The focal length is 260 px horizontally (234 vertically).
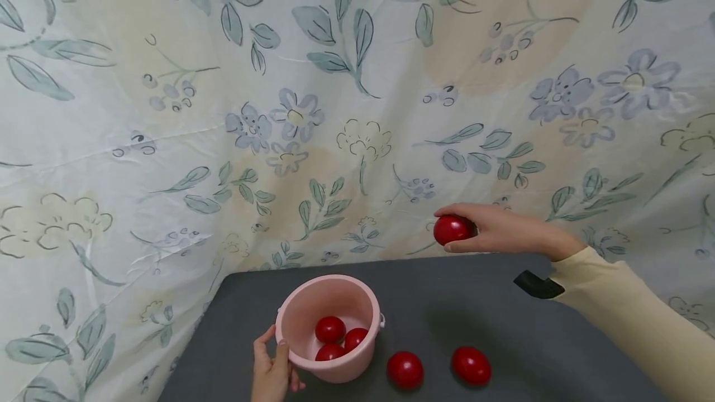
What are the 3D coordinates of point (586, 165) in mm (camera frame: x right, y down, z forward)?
(491, -85, 558)

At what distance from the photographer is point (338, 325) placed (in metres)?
0.592

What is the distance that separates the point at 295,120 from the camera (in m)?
0.472

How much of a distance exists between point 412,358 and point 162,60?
2.348 ft

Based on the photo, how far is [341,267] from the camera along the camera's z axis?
79.4cm

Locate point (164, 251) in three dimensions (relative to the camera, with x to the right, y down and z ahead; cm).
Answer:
(-38.4, 11.2, 52.5)

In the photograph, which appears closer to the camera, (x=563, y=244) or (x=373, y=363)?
(x=563, y=244)

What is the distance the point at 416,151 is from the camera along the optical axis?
1.834 ft

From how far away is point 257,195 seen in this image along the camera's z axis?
0.596 m

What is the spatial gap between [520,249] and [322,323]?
0.450m

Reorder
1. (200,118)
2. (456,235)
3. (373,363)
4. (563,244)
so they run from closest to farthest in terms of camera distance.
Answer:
(563,244) → (456,235) → (200,118) → (373,363)

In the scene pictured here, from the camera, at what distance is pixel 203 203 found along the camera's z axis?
1.776ft

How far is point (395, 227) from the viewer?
27.40 inches

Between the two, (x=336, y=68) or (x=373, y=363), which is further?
(x=373, y=363)

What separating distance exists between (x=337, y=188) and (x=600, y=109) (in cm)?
53.6

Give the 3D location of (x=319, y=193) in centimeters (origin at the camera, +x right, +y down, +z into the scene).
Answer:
(-8.6, -2.1, 61.5)

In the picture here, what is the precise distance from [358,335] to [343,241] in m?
0.260

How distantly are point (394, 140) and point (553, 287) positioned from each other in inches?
14.76

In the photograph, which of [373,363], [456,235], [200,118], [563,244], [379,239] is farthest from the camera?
[379,239]

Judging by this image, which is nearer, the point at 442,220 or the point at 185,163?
the point at 442,220

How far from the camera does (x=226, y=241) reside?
2.295ft

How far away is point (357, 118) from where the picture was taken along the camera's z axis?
1.638ft

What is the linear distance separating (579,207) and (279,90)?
691 millimetres
